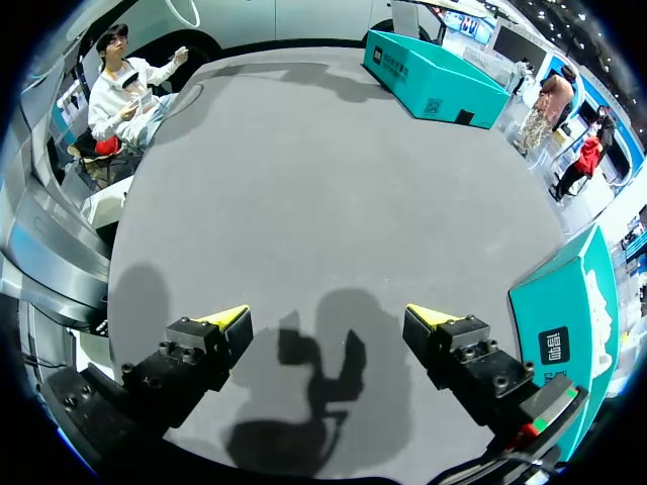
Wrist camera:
<question>Give me the range from the camera to the spot at (350, 195). Give it in m.</question>
<answer>0.291</answer>
<question>Note to self: check how much farther the spot at (424, 403) is from the camera than the spot at (225, 343). Give it in m.</question>
<answer>0.095</answer>
<question>ok so the spot at (193, 282) and the spot at (461, 252), which one is further away from the camera in this shot</question>
<answer>spot at (461, 252)</answer>
<question>From this vantage point, how far off is the spot at (395, 198) in m?</question>
<answer>0.294</answer>
<question>Would you say the spot at (466, 156) sits under 0.2 m away from the camera? Write 1 for yes and 0 for no.</question>
<answer>0</answer>
<question>What distance separates the spot at (395, 198) from the spot at (466, 156) in m?</question>
<answer>0.236</answer>
<question>How far are the spot at (225, 343) and the spot at (424, 403) from each other in m?</question>
<answer>0.236</answer>
